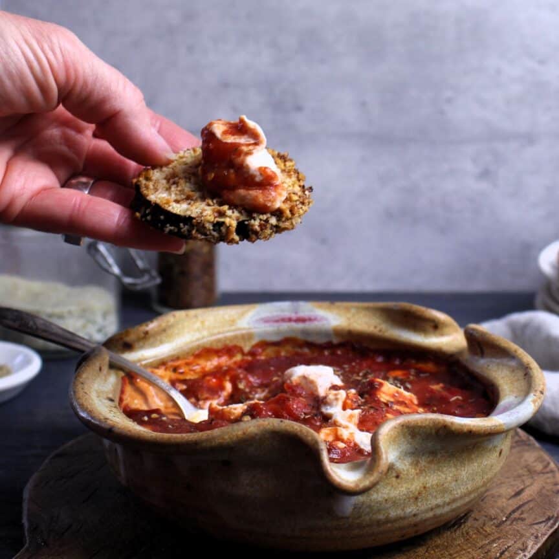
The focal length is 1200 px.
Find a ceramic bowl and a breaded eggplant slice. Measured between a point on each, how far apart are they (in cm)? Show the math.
Ceramic bowl: pixel (292, 454), depth ≈ 43.1 cm
Breaded eggplant slice: pixel (210, 215), depth ≈ 49.6 cm
Gap in the image plane ≈ 9.5 cm
Depth gap = 49.6 - 43.1 = 6.5 cm
Total distance = √(gap in the image plane² + depth gap²) = √(9.5² + 6.5²) = 11.5 cm
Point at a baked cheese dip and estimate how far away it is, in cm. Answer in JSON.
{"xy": [305, 389], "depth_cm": 51.2}
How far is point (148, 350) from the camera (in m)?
0.56
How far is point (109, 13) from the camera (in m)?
0.76
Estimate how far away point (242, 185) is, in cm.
50.1
